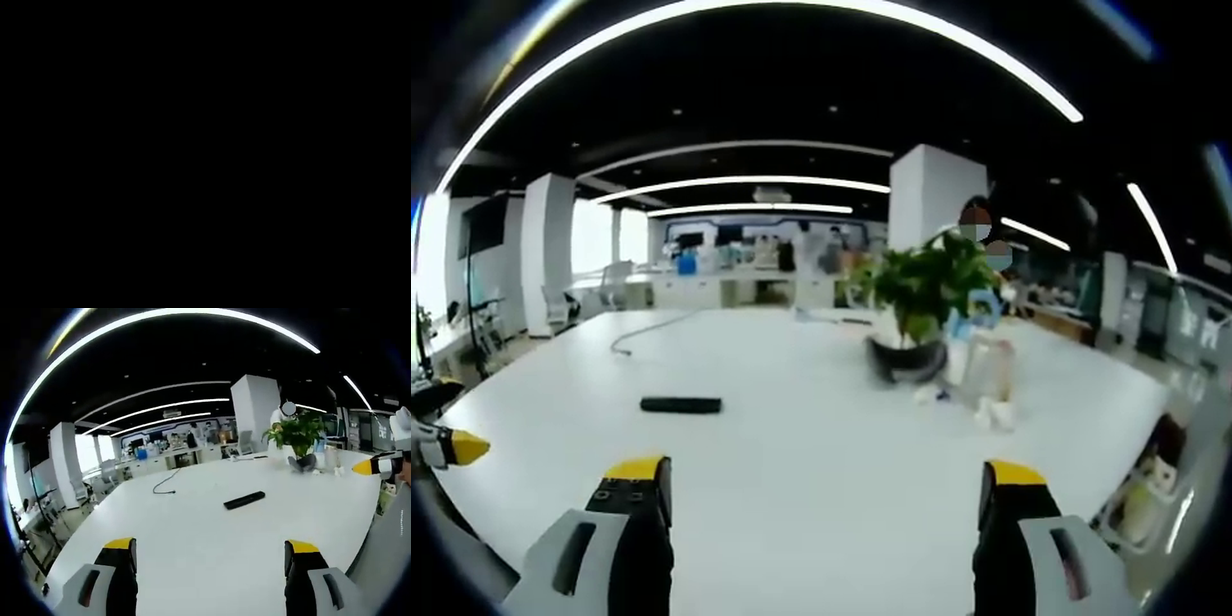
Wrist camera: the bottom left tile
How far would I have to move to get from the white table near [192, 532] to the black remote control near [244, 500] in a straight line? A rough figure will do. Use a full sentence.
=> In the real scene, the white table near [192, 532] and the black remote control near [244, 500] are separated by 20 centimeters, point to point.
Depth estimate for the black remote control near [244, 500], please. A rough figure will do. Use a full sentence.
=> Along the camera's viewing axis, the black remote control near [244, 500] is 43 centimeters out.
Length of the straight line joining the surface at [140, 507] and the surface at [200, 523]? A rough figure will do. Use a full sentence.
=> The estimated distance from the surface at [200, 523] to the surface at [140, 507] is 30 centimeters.
